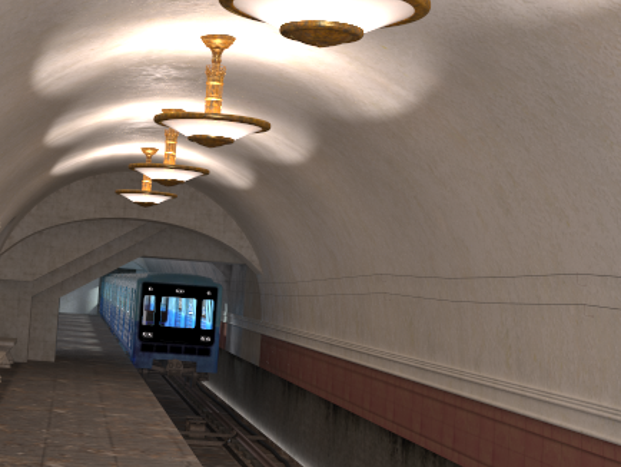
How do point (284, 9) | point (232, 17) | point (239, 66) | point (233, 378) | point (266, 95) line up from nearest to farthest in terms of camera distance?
point (284, 9), point (232, 17), point (239, 66), point (266, 95), point (233, 378)

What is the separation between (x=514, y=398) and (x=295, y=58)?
3.56 metres

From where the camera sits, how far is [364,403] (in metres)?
17.0

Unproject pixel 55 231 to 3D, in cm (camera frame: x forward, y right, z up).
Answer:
(2552, -520, 4)

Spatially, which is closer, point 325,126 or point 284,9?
point 284,9

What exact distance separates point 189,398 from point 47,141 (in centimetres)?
1748

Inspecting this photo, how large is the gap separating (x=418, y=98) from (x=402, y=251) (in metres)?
4.16

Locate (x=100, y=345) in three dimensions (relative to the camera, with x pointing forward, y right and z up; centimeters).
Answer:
(3455, -574, -309)

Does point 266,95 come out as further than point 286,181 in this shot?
No

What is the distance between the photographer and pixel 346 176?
14.8 meters

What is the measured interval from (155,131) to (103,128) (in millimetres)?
1292

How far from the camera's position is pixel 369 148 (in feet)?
42.9

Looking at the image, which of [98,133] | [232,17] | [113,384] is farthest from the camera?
[113,384]

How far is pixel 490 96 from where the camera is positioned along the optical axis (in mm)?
9399

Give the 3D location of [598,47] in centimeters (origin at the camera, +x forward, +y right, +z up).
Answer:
(750, 164, 107)

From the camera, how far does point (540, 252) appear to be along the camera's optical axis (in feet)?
34.3

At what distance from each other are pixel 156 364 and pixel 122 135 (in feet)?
53.1

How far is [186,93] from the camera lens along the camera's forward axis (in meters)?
14.2

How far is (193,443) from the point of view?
24076 mm

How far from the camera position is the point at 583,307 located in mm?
9919

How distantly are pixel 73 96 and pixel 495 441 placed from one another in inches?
208

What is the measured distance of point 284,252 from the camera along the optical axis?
22087 millimetres

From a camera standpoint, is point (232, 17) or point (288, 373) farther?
point (288, 373)
